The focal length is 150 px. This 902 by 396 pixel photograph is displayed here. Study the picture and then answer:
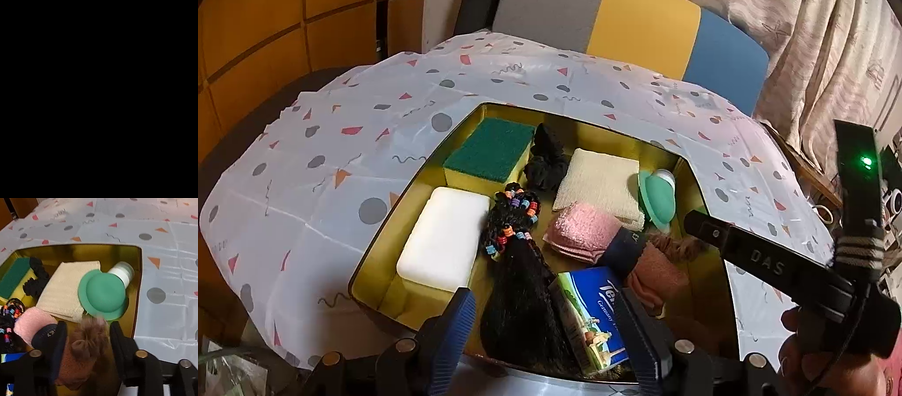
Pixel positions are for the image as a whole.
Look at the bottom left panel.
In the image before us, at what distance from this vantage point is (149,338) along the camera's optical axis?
0.185 metres

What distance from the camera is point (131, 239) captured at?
32.0 centimetres

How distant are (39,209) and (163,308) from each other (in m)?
0.772

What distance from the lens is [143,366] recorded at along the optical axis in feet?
0.234

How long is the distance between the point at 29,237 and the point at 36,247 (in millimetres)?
200

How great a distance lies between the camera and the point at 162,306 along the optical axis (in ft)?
0.691

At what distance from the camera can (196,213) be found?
0.381 m

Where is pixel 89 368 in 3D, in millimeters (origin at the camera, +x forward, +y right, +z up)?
(142, -9, -73)

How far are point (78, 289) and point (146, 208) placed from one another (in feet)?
1.384

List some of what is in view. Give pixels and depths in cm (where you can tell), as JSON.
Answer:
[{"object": "gold tin", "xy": [137, 271]}, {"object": "white bottle", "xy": [122, 273], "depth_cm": 20.6}, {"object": "navy cuff", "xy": [45, 334], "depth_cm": 16.1}, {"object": "pompom", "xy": [88, 340]}]

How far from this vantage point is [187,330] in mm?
181

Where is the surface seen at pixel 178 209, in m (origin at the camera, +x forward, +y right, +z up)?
(0.429, 0.300, 0.313)

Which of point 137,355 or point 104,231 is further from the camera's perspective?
point 104,231

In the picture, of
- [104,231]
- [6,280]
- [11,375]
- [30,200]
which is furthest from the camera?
[30,200]

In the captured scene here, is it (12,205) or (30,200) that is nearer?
(12,205)

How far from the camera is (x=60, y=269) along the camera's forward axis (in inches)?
9.90

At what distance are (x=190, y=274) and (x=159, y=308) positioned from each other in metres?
0.102

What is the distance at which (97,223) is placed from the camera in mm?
394
